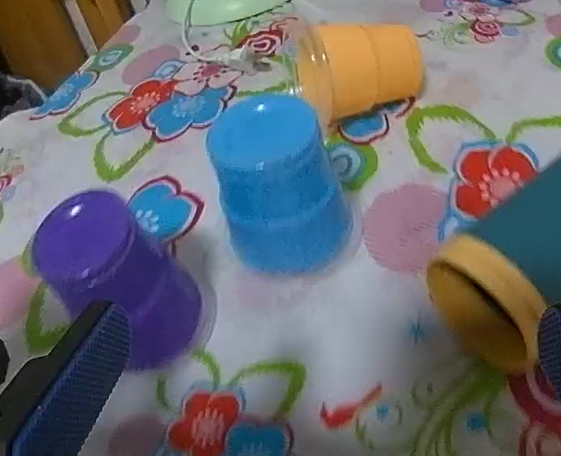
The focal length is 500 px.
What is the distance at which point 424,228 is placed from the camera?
10.57 inches

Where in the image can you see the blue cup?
(277,184)

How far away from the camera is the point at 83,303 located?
20.6 cm

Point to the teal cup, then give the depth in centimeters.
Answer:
(547, 250), 18.0 centimeters

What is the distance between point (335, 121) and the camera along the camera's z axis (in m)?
0.34

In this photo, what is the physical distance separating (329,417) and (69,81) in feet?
1.42

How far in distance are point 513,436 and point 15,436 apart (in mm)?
193

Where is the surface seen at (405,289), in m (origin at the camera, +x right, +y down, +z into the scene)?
(0.063, 0.032, 0.248)

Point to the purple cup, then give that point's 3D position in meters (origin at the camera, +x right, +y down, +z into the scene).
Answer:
[119, 274], at (-0.069, 0.021, 0.205)

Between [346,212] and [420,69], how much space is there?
0.407ft

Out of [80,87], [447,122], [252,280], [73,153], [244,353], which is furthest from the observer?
[80,87]

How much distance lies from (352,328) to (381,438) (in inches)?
2.31

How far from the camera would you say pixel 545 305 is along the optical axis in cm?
16.9

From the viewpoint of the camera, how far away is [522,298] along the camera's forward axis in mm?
171

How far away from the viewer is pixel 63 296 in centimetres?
20.7

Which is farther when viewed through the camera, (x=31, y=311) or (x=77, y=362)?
(x=31, y=311)

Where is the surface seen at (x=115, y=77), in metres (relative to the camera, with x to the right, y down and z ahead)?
(-0.168, -0.145, 0.462)

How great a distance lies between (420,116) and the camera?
0.33 metres

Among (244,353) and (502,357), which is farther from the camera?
(244,353)

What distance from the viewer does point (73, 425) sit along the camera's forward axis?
3.43 inches
